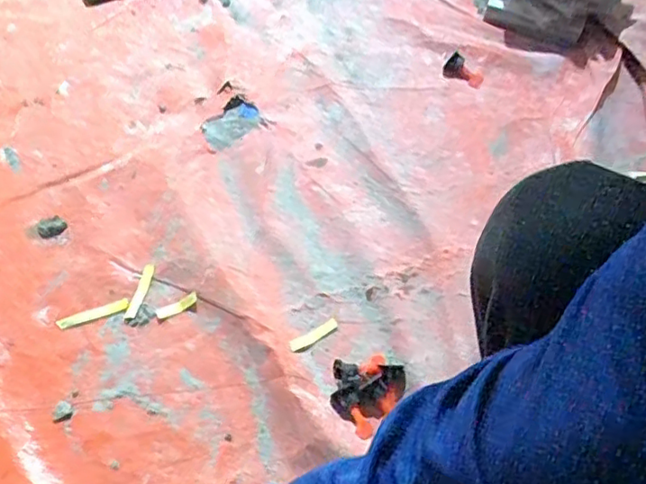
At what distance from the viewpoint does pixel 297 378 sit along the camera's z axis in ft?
2.144

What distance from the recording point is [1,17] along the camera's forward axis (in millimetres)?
1008

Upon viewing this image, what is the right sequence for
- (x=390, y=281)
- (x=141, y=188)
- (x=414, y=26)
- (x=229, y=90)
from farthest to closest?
(x=414, y=26) → (x=229, y=90) → (x=141, y=188) → (x=390, y=281)

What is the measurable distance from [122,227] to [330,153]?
0.965ft

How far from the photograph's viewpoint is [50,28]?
39.59 inches

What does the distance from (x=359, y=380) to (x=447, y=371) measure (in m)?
0.097

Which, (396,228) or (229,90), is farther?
(229,90)

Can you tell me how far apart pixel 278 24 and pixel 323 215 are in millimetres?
400

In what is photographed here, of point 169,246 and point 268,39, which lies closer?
point 169,246

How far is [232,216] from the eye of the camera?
2.557 feet

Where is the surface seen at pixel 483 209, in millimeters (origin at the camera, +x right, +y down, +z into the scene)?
(203, -42, 763)

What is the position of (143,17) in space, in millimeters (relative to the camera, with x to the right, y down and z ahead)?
(-296, -371, 993)

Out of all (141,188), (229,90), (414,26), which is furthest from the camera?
(414,26)

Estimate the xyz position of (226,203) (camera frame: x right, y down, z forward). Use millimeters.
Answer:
(-127, -50, 791)

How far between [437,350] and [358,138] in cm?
32.7

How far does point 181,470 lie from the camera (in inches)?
24.91

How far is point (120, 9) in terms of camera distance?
1014mm

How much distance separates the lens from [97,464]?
2.081 ft

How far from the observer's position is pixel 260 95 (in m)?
0.875

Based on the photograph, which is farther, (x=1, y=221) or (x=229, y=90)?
(x=229, y=90)

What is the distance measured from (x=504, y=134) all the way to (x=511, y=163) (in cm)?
5.8

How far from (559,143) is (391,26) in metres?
0.350

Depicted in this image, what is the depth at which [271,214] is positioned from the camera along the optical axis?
0.781 metres
